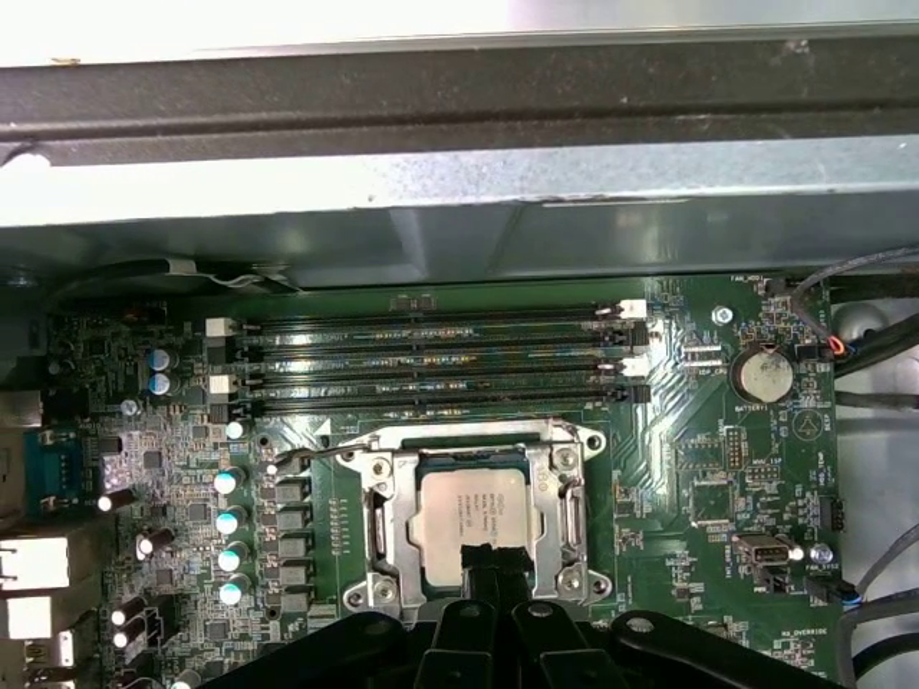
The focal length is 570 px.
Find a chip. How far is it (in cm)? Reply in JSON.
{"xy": [470, 505], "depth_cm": 20.9}
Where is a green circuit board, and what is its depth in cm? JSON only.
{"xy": [704, 465], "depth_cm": 21.9}
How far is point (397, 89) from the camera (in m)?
0.07
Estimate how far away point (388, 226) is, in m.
0.14
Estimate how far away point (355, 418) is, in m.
0.22
